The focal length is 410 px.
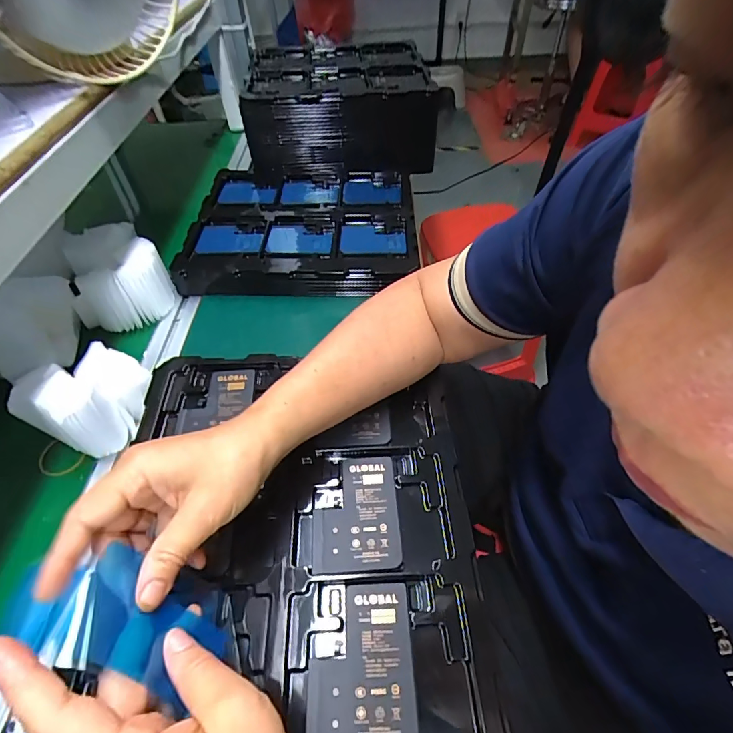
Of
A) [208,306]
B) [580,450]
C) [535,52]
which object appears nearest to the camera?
[580,450]

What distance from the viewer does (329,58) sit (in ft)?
2.345

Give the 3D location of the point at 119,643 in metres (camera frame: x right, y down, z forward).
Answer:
(-0.125, 0.140, 0.209)

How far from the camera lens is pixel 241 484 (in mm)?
252

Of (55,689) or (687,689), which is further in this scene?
(687,689)

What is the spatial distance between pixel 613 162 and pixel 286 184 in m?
0.539

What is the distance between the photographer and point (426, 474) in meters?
0.342

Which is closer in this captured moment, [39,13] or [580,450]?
[580,450]

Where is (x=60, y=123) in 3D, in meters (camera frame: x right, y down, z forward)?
(-0.271, -0.216, 0.367)

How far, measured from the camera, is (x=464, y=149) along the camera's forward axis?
6.558ft

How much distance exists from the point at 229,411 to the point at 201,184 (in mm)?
791

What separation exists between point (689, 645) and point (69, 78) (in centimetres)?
62.4

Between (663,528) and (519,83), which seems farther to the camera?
(519,83)

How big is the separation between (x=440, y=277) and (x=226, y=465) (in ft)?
0.777

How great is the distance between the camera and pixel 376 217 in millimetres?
600

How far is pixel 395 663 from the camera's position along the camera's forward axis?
26.7cm

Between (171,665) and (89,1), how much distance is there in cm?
56.8

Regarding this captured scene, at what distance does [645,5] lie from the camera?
2.642ft

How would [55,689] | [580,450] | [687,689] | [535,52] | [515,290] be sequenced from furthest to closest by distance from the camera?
[535,52] > [515,290] > [580,450] > [687,689] > [55,689]

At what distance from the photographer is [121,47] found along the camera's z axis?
44.3cm

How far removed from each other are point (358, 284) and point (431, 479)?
279 mm

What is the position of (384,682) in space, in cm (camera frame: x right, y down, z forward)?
(1.1, 19.9, 26.0)

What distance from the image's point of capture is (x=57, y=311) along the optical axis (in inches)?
18.65
